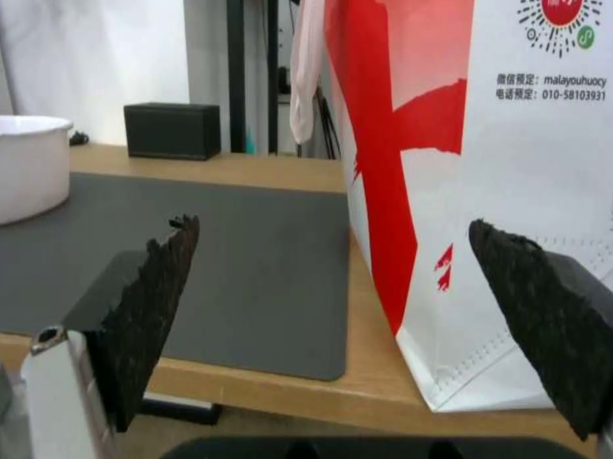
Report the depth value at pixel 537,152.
roughly 19.1 cm

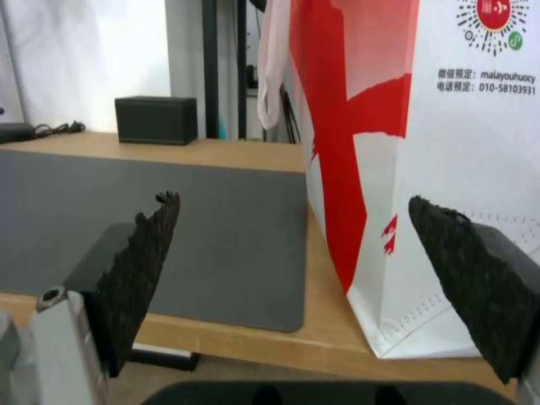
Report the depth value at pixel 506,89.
roughly 18.1 cm

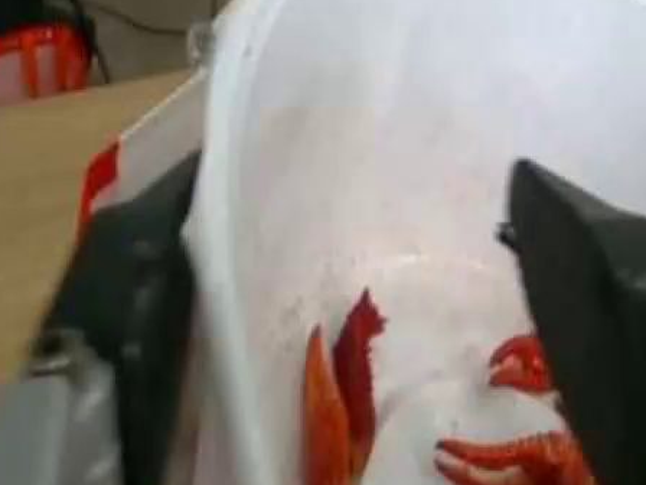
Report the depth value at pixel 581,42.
roughly 20.2 cm

